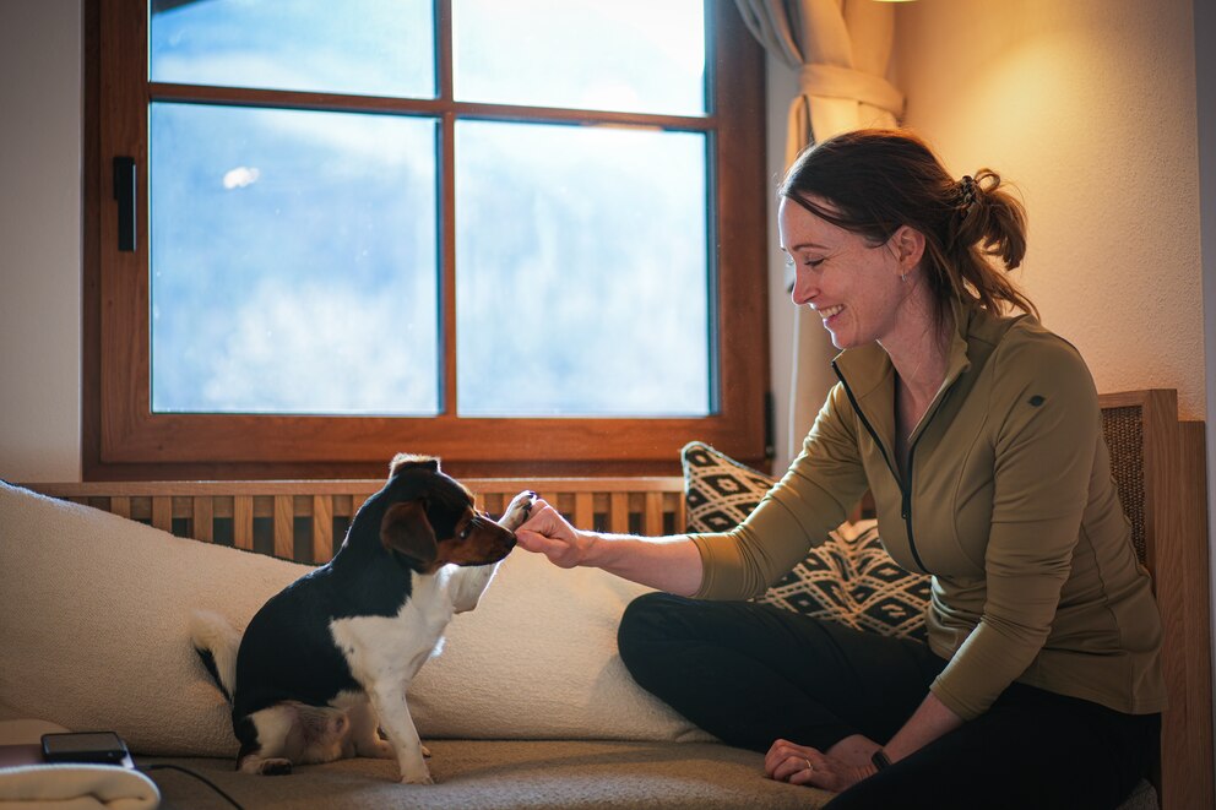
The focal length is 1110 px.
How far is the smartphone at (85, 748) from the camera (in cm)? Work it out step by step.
Edge pixels: (40, 747), (127, 747)
True size across the line of sight ~ 9.9 cm
Apparent size = 127 - 40 = 87 px
Depth = focal length * true size / apparent size = 1110 * 9.9 / 87 = 126.3 cm
